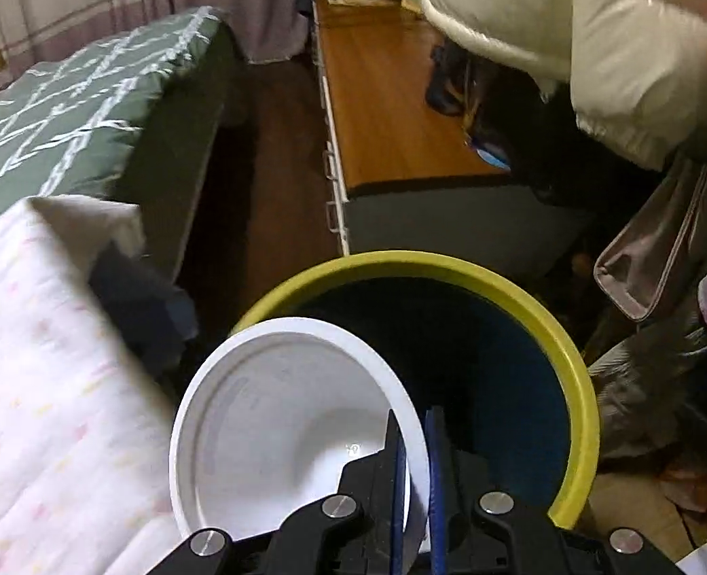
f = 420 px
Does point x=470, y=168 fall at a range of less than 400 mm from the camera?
No.
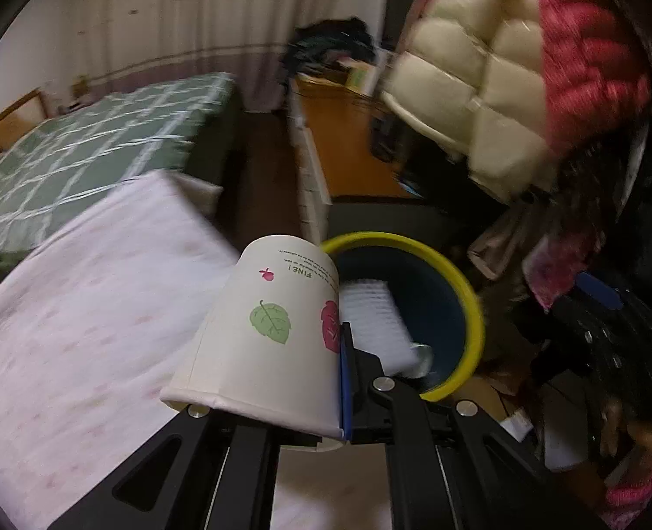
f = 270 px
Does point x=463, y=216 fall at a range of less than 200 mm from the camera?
No.
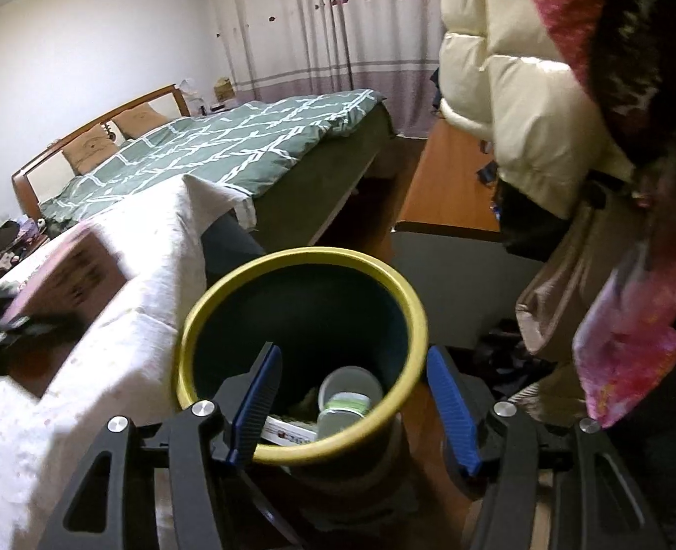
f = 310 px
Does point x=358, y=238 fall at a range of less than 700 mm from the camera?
No.
